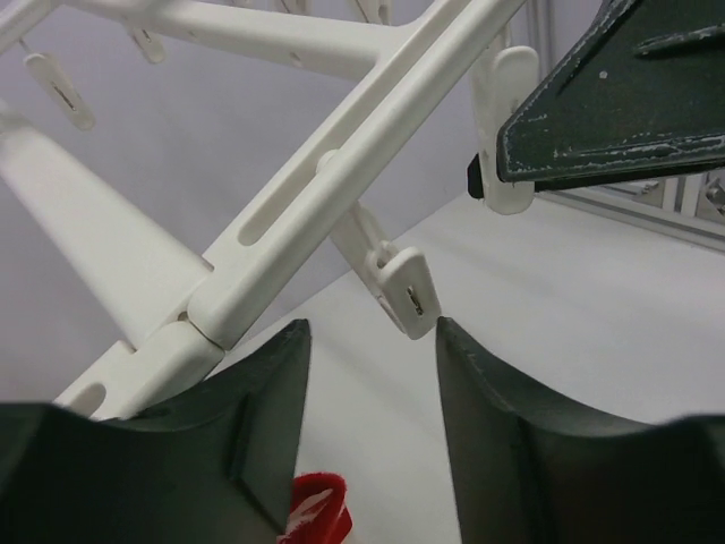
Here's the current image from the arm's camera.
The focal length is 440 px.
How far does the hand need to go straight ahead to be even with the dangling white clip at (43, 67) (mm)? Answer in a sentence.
The along-axis distance from the fingertips to the dangling white clip at (43, 67) works out to 194 millimeters.
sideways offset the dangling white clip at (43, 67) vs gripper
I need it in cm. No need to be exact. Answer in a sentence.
The TCP must translate sideways to align with the dangling white clip at (43, 67), by 21 centimeters to the left.
